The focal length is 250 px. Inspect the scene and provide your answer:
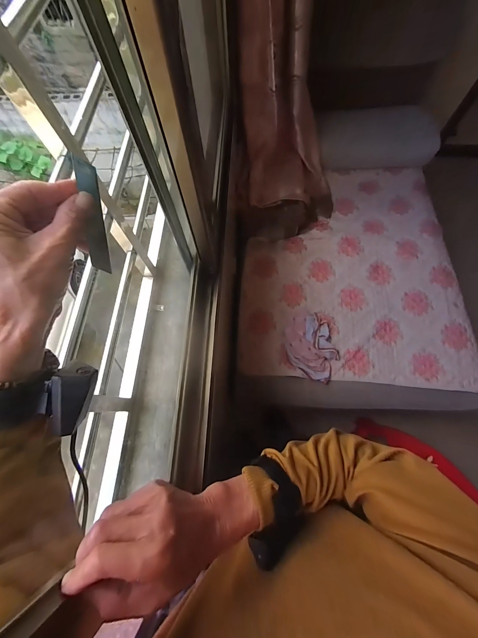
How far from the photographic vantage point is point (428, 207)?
4.470ft

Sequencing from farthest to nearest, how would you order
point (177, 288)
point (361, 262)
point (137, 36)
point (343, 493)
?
point (361, 262)
point (177, 288)
point (343, 493)
point (137, 36)

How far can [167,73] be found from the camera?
0.28 m

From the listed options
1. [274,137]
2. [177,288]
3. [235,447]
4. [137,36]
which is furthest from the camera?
[274,137]

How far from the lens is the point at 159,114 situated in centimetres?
31.2

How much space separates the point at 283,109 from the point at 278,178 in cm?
26.5

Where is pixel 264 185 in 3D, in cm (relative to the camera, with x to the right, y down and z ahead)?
(12.3, -65.4, 122.7)

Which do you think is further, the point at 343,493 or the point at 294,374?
the point at 294,374

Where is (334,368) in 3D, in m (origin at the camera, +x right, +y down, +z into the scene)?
(0.406, 0.210, 1.060)

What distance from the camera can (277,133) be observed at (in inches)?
45.80

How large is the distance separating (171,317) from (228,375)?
51.8cm

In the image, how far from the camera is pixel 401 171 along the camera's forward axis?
150.3 centimetres

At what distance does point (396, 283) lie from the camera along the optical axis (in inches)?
47.63

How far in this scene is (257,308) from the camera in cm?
112.0

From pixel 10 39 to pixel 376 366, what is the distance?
1256 millimetres

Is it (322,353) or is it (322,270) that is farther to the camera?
(322,270)

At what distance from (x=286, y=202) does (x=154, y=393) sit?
1090 mm

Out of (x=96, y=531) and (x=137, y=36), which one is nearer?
(x=96, y=531)

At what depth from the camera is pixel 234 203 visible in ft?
4.13

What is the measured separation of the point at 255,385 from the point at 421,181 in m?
1.56

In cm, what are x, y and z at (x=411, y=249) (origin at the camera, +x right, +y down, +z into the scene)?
(89.3, -35.8, 129.1)

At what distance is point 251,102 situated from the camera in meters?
1.03

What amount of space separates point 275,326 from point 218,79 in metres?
0.91
